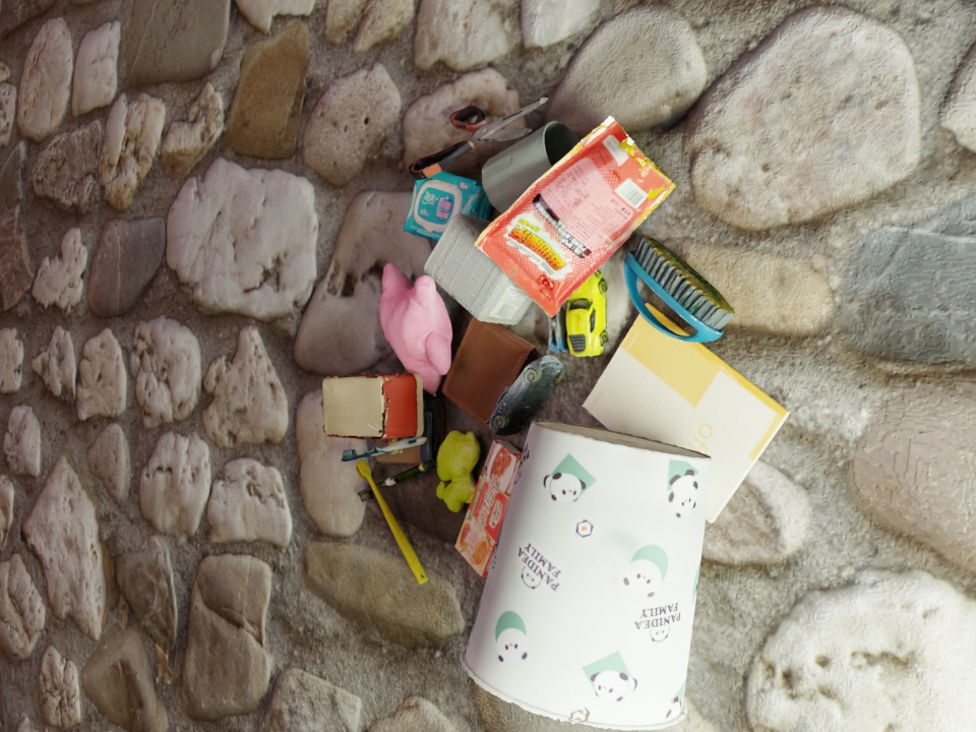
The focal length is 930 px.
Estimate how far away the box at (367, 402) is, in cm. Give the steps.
Edge pixels: (322, 408), (424, 403)
True size across the view ≈ 13.5 cm
Size in pixels = √((424 − 322)² + (408 − 403)²) = 102 px
Distance = focal length × true size / size in pixels = 930 × 13.5 / 102 = 123.1 cm
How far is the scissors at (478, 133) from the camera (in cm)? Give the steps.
Edge pixels: (419, 159), (544, 104)
True size across the view ≈ 17.2 cm
Size in pixels = √((544 − 419)² + (159 − 104)²) = 137 px
Distance = focal length × true size / size in pixels = 930 × 17.2 / 137 = 116.8 cm
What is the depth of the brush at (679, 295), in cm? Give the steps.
Edge pixels: (625, 255), (720, 337)
True size across the view ≈ 13.2 cm
Size in pixels = √((720 − 625)² + (337 − 255)²) = 125 px
Distance = focal length × true size / size in pixels = 930 × 13.2 / 125 = 98.2 cm
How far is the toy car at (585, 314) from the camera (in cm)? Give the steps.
Edge pixels: (593, 273), (593, 357)
True size across the view ≈ 9.7 cm
Size in pixels = 357 − 273 = 84 px
Distance = focal length × true size / size in pixels = 930 × 9.7 / 84 = 107.4 cm
